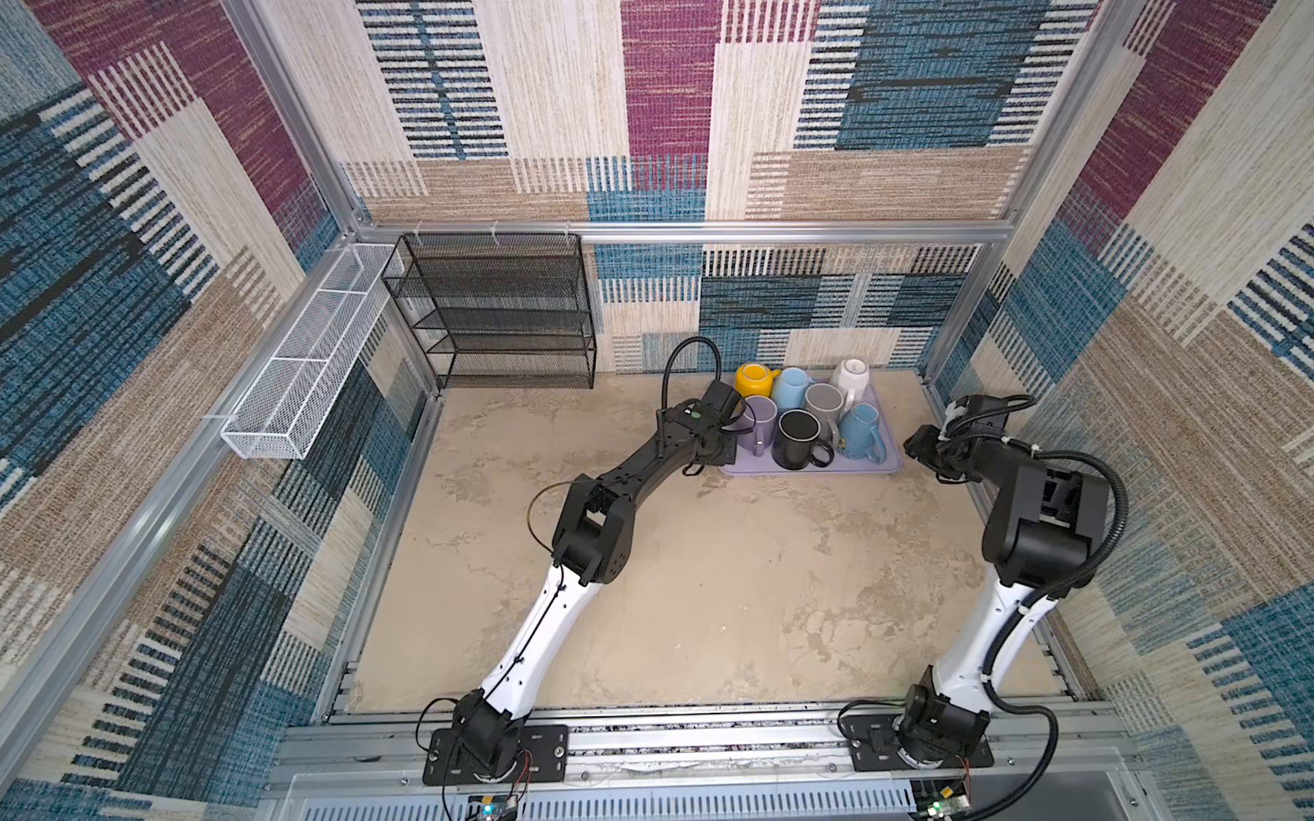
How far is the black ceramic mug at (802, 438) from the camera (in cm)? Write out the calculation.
Physical size: about 12.2 cm
Edges: (799, 408), (804, 468)
Size in the image = sqrt((804 - 799)^2 + (468 - 408)^2) = 60 px
Focal length: about 520 px
Depth = focal length * physical size / size in the image = 520 * 12.2 / 60 = 105.7 cm
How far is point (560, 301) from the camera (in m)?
1.113
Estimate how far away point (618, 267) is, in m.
1.055
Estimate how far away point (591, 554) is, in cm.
67.7
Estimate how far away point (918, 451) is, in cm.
95.1
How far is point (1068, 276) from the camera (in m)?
0.840
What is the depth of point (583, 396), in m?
1.199
